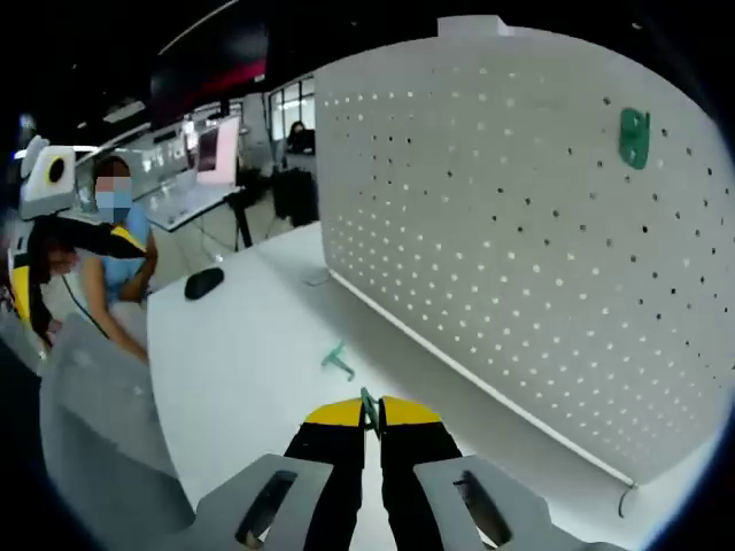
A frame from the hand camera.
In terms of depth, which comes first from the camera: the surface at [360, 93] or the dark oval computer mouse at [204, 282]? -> the surface at [360, 93]
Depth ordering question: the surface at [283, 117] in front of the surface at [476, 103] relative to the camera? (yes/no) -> no
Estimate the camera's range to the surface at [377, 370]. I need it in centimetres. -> 30.1 cm
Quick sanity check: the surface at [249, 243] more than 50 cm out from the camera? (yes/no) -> yes
